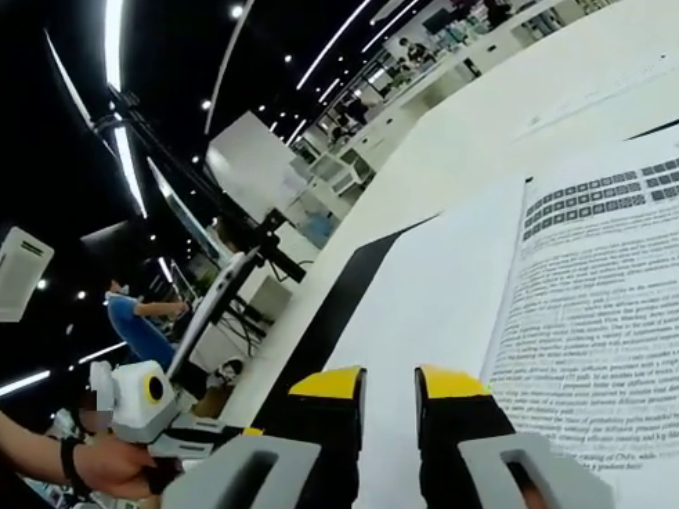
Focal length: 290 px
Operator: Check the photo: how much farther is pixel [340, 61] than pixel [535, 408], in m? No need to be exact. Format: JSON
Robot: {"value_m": 4.7}
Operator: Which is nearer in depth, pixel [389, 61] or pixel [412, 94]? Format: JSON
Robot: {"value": "pixel [412, 94]"}
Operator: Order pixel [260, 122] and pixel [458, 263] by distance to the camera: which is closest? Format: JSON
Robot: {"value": "pixel [458, 263]"}
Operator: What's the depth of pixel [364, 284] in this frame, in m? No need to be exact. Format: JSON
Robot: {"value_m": 0.3}
